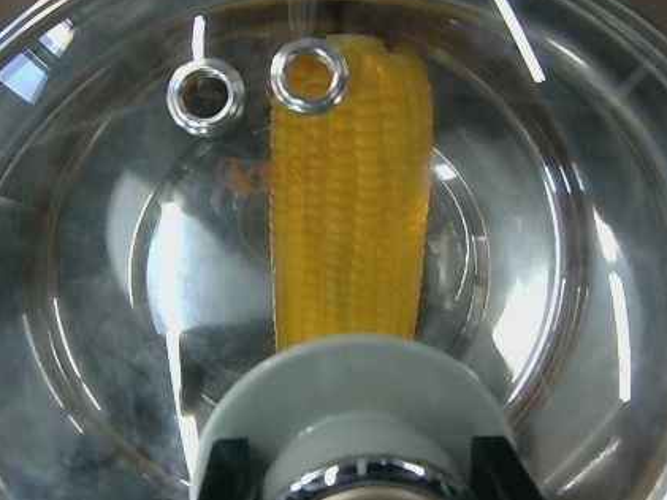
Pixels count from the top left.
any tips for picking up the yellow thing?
Check whether the clear surface is covering it first, then grip it gently across its narrow width so it doesn't roll or get crushed.
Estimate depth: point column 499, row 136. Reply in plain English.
Point column 499, row 136 appears at a camera distance of 23.1 cm.
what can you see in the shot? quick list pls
An ear of yellow corn, two shiny metal rings, a clear glass-like lid or bowl, and a pale rounded part with a chrome ring at the bottom edge.
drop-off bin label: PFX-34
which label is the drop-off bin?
PFX-34
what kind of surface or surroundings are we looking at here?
A round, shiny, transparent or metallic surface with circular rims and bright light reflections.
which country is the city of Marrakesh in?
Morocco
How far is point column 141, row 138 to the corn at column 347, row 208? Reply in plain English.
The direct distance between point column 141, row 138 and the corn at column 347, row 208 works out to 6.2 cm.
